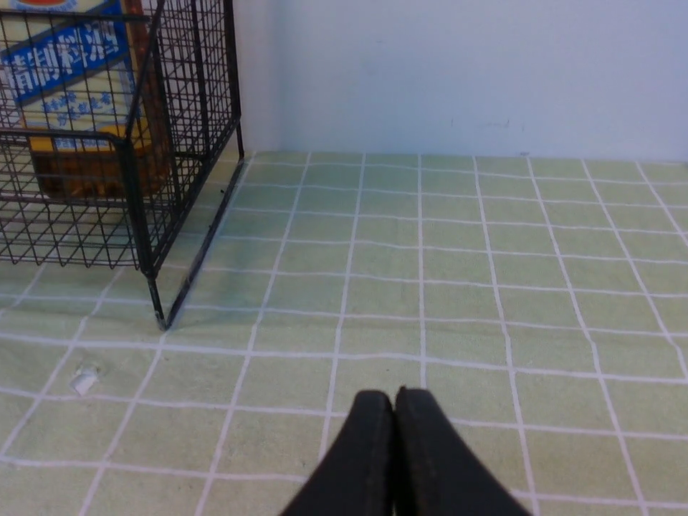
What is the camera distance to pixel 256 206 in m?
0.522

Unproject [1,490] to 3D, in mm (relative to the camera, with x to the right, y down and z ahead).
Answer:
(-153, 104, 297)

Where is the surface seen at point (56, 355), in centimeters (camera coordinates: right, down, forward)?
(-16.0, 5.5, 37.1)

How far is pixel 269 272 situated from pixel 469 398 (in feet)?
0.548

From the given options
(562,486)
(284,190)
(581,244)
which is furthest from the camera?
(284,190)

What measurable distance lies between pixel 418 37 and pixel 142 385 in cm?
35.8

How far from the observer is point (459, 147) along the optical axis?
0.600 metres

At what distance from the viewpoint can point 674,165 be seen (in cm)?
59.5

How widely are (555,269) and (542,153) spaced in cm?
18.5

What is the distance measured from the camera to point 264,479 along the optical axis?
30.2cm

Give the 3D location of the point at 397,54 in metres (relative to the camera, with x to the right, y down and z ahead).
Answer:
(0.045, -0.172, 0.552)

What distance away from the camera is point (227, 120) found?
536 mm

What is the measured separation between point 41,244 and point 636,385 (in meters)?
0.402

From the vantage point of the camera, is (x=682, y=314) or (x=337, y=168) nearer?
(x=682, y=314)

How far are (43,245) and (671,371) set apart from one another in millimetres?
417

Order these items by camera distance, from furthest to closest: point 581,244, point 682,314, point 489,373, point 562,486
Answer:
1. point 581,244
2. point 682,314
3. point 489,373
4. point 562,486

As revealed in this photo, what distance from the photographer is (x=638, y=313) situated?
1.349ft

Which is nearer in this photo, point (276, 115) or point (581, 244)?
point (581, 244)

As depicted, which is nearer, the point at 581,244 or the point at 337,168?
the point at 581,244

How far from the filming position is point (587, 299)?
16.63 inches

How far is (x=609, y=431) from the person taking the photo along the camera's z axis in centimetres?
32.8

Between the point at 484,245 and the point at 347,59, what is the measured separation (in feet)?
0.672

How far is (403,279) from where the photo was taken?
17.25 inches
